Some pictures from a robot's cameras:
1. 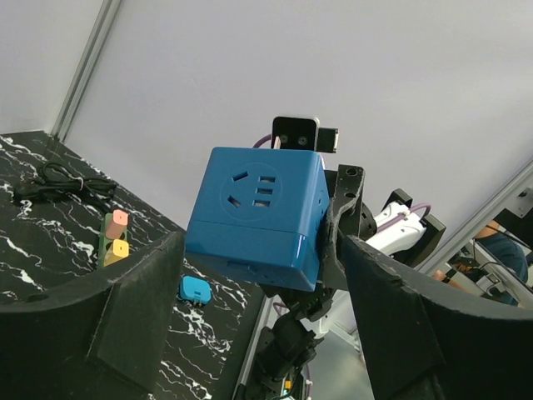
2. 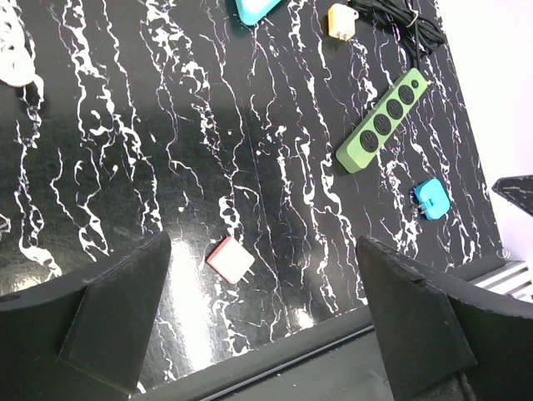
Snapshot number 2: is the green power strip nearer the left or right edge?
Right.
